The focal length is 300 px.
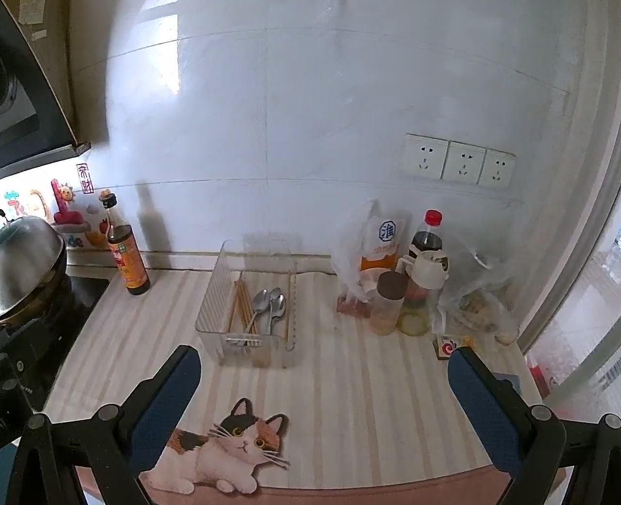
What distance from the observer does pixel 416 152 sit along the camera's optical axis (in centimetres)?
47.7

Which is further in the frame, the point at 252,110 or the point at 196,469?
the point at 252,110

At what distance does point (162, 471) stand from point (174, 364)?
36.8cm

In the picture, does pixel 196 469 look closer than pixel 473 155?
Yes

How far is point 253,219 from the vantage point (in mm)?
575

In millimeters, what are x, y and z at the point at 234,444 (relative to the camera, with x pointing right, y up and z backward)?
(-108, -262, -339)

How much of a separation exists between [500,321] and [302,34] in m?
0.595

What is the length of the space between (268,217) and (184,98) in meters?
0.277

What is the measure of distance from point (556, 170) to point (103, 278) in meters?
1.044

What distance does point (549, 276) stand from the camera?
472 mm

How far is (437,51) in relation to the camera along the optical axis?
1.208ft

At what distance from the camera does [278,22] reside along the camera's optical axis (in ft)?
1.164

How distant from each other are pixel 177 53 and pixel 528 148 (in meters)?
0.661

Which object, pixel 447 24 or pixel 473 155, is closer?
pixel 447 24

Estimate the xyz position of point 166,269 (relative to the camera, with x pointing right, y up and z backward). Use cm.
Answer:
(-33.9, -3.7, -64.3)

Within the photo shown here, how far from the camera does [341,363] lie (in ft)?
1.509

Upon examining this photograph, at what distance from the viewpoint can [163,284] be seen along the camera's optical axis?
0.601 metres

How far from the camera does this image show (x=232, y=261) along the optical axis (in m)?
0.626

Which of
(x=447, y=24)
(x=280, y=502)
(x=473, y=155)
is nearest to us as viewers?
(x=280, y=502)

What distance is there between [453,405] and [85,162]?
0.834 meters

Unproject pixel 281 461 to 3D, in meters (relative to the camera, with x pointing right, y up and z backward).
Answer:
(-0.041, -0.275, -0.323)

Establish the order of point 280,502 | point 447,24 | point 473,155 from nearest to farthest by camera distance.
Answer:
point 280,502 < point 447,24 < point 473,155

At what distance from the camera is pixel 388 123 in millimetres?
453
